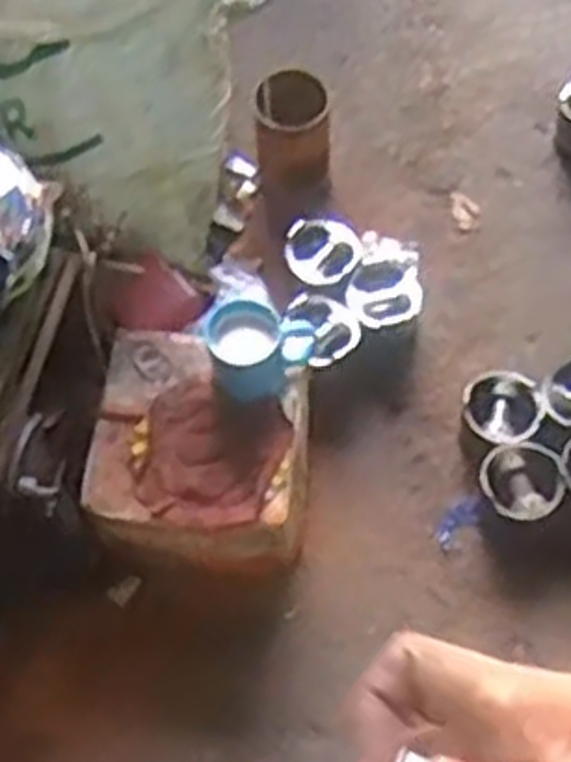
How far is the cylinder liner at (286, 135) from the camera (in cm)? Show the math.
Opposite edges: (290, 68), (294, 189)
Physical size: about 16.2 cm
Size in pixels = sqrt((294 - 290)^2 + (189 - 68)^2) = 121 px
Focal length: about 1180 px
Distance from the camera = focal length * physical size / size in pixels = 1180 * 16.2 / 121 = 158.0 cm
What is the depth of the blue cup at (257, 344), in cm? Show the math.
Opposite edges: (200, 337), (315, 337)
Physical size: about 12.4 cm
Size in pixels = 315 - 200 = 115 px
Distance from the camera = focal length * physical size / size in pixels = 1180 * 12.4 / 115 = 127.2 cm
